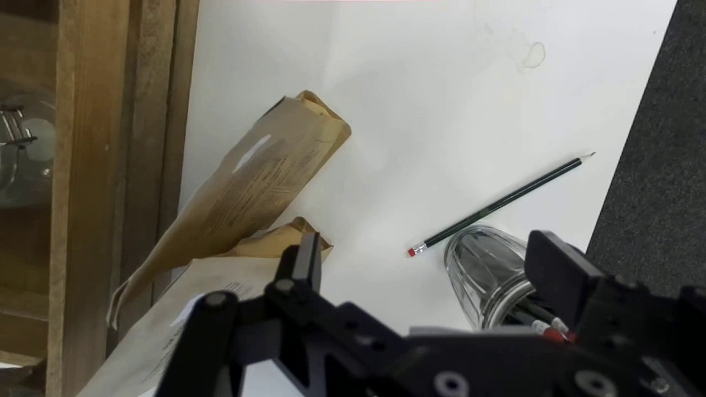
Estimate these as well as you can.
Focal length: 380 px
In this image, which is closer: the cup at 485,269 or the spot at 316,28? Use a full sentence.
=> Of the cup at 485,269 and the spot at 316,28, the shallower in depth is the cup at 485,269.
